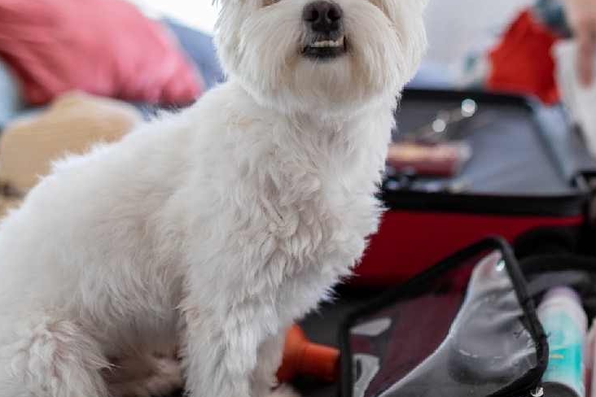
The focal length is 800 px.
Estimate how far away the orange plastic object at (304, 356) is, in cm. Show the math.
Endpoints: (282, 354), (339, 354)
Physical span ≈ 6.2 cm
Span in the image = 339 - 282 = 57 px
Depth = focal length * physical span / span in the image = 800 * 6.2 / 57 = 87.0 cm
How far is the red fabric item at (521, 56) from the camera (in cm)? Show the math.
Endpoints: (528, 7), (528, 95)
Physical span ≈ 18.5 cm
Span in the image = 95 - 7 = 88 px
Depth = focal length * physical span / span in the image = 800 * 18.5 / 88 = 168.2 cm
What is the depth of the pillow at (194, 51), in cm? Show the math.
Endpoints: (164, 17), (210, 88)
Physical span ≈ 22.1 cm
Span in the image = sqrt((210 - 164)^2 + (88 - 17)^2) = 85 px
Depth = focal length * physical span / span in the image = 800 * 22.1 / 85 = 208.0 cm
